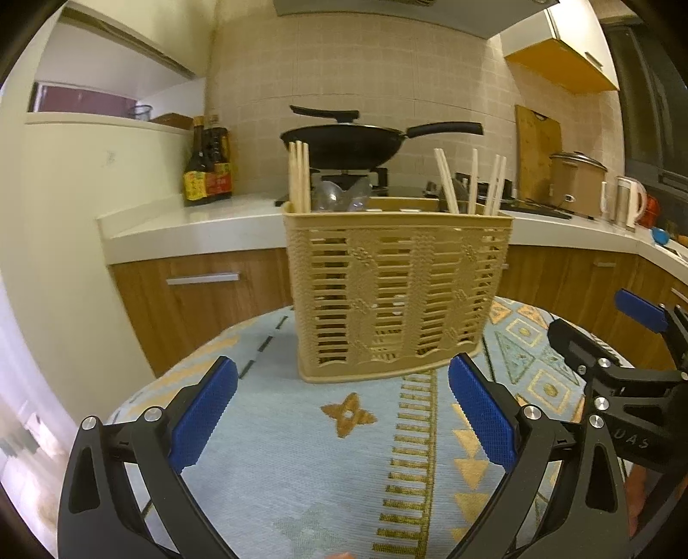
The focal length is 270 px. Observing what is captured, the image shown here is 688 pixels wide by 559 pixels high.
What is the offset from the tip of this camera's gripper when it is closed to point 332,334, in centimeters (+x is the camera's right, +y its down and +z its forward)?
(-0.9, 0.5, 7.6)

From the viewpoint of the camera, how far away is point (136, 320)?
43.1 centimetres

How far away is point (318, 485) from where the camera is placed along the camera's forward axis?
13.6cm

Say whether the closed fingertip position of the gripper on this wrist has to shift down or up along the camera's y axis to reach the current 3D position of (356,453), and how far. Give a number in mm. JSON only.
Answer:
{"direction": "down", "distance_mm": 85}

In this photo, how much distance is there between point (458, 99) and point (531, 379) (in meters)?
1.06

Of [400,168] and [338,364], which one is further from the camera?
[400,168]

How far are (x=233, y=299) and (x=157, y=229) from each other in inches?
7.25

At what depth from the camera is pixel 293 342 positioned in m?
0.28

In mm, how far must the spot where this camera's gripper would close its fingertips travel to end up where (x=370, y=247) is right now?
77

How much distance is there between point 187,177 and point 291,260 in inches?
26.31

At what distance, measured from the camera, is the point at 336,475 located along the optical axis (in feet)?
0.47

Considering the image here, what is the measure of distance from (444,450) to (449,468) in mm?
16

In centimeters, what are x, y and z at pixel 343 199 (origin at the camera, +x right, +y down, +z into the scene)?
(-0.1, -7.1, 21.0)

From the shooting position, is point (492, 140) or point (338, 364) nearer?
point (338, 364)

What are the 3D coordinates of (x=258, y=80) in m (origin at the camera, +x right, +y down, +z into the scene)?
(-0.318, -0.758, 0.723)

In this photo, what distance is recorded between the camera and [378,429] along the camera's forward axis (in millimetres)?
179

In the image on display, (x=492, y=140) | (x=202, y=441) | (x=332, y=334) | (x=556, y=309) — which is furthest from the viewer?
(x=492, y=140)

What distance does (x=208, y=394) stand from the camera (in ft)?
0.24

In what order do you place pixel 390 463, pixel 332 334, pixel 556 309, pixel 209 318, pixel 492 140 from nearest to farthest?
pixel 390 463 < pixel 332 334 < pixel 209 318 < pixel 556 309 < pixel 492 140

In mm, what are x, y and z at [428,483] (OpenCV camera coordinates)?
(57, 133, 133)

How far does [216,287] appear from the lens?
413mm

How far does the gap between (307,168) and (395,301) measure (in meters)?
0.14

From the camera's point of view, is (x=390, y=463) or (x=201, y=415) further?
(x=390, y=463)

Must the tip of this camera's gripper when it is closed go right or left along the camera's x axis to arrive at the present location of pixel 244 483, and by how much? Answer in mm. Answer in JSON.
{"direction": "left", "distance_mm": 67}

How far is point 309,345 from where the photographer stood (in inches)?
8.29

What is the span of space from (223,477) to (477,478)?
0.579ft

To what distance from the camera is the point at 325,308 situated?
19.5 centimetres
